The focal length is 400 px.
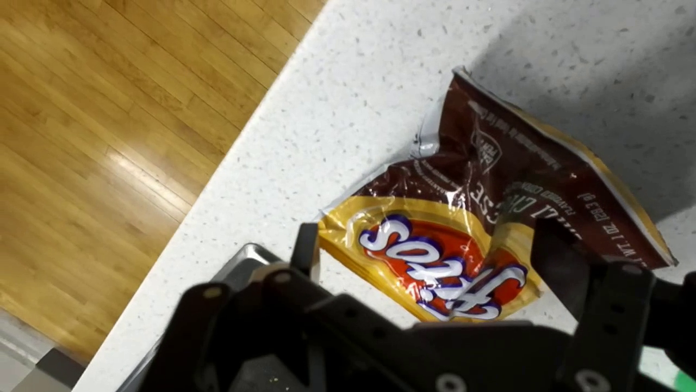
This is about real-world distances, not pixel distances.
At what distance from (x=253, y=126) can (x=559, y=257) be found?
0.158 m

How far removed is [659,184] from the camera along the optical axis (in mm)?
185

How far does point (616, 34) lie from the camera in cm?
15.9

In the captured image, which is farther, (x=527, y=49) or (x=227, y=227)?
(x=227, y=227)

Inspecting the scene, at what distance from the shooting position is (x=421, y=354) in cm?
7.6

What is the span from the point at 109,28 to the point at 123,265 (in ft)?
3.556

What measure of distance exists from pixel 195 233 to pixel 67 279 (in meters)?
2.252

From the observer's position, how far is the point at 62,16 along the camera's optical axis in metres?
1.254

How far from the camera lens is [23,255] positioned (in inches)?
79.06

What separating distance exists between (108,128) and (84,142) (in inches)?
5.97

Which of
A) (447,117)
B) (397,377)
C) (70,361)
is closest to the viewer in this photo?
(397,377)

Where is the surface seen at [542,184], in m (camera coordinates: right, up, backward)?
(0.076, 0.005, -0.157)

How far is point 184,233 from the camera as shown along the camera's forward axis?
27.5 cm

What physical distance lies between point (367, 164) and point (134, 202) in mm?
1643

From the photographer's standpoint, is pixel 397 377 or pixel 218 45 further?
pixel 218 45

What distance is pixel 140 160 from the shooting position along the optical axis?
1.471 meters

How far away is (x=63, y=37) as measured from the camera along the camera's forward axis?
1293mm

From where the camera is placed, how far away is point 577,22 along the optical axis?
0.525 feet

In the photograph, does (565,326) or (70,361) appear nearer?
(565,326)

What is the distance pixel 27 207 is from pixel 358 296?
211.1 cm

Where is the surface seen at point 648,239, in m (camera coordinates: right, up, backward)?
(0.118, -0.017, -0.158)

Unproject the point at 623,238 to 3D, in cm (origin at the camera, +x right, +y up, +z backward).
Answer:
(11.0, -1.7, -16.1)

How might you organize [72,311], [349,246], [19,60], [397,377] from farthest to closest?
[72,311]
[19,60]
[349,246]
[397,377]
